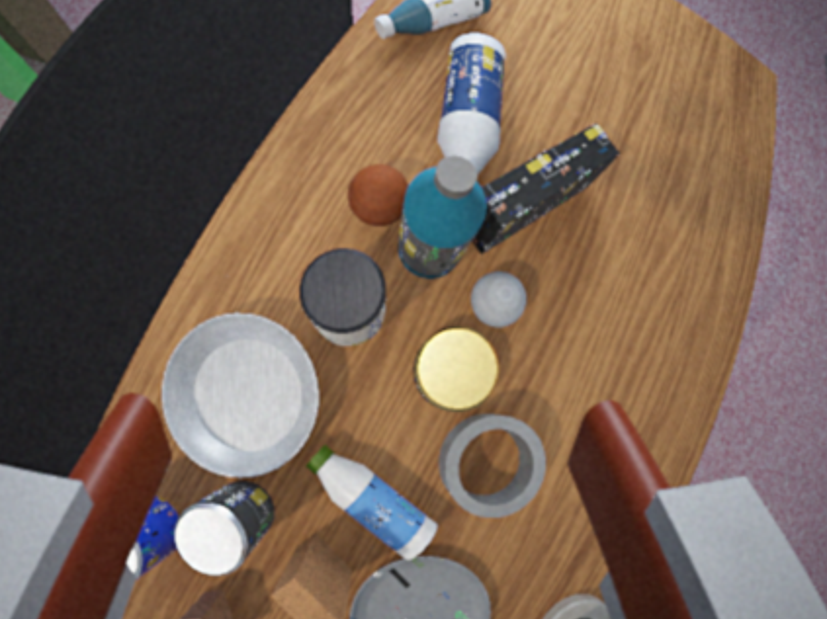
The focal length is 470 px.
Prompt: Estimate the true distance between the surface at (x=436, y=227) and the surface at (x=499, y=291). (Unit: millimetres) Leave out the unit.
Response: 114

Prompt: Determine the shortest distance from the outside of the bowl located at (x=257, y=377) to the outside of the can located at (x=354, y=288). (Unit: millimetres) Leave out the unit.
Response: 23

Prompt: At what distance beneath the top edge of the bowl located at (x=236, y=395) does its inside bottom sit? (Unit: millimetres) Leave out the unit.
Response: 36

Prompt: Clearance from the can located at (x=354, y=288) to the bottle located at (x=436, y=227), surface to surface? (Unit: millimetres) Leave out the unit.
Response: 40

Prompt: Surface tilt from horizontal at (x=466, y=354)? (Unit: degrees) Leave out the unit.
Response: 0

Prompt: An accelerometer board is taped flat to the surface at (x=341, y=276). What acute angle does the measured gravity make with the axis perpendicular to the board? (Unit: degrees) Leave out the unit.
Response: 0

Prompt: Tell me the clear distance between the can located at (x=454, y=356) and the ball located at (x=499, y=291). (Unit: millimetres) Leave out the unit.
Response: 13

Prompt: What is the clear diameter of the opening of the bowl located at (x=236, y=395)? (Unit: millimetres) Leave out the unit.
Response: 159

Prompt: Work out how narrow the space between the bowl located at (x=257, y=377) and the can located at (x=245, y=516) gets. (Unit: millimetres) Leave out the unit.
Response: 11

